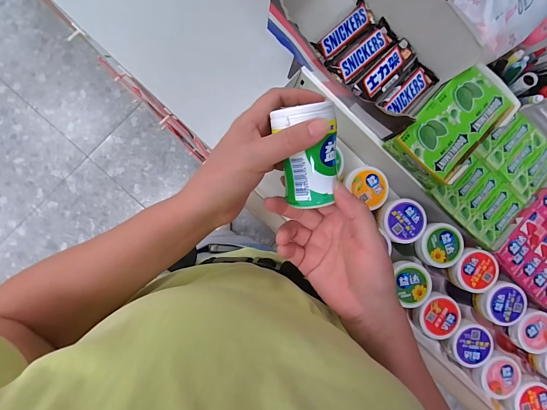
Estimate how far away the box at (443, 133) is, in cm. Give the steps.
Edges: (409, 172), (503, 81)
Physical size: about 15.6 cm
Apparent size = sqrt((503 - 409)^2 + (172 - 81)^2) = 131 px
Focal length: about 300 px
Distance from the camera = focal length * physical size / apparent size = 300 * 15.6 / 131 = 35.7 cm
